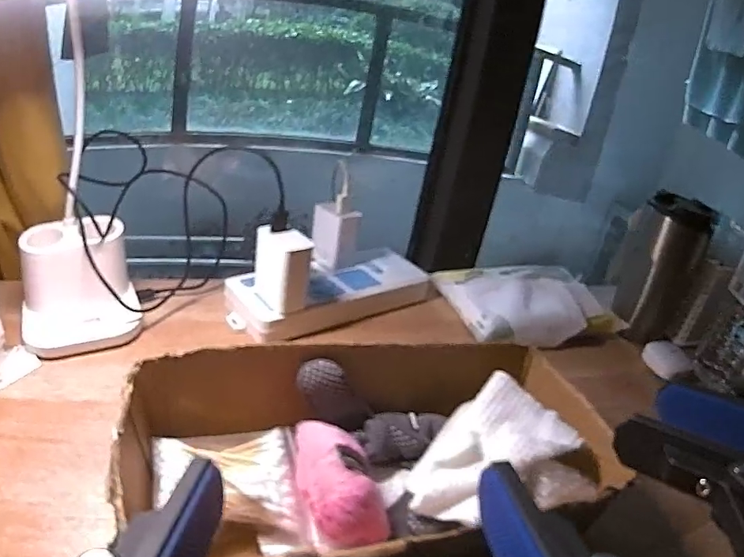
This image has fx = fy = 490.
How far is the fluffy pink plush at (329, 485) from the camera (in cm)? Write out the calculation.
Actual span ≈ 3.2 cm
Edges: (302, 496), (365, 472)
Apparent span = √((365 - 302)² + (496 - 472)²) = 67 px
Distance = focal length × actual span / apparent span = 490 × 3.2 / 67 = 23.4 cm
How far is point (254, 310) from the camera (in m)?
0.377
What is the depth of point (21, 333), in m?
0.335
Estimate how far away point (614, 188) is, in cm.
192.8
